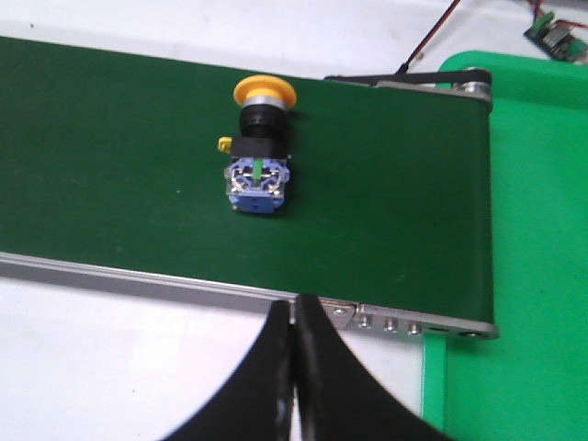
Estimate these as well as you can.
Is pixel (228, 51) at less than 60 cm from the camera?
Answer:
yes
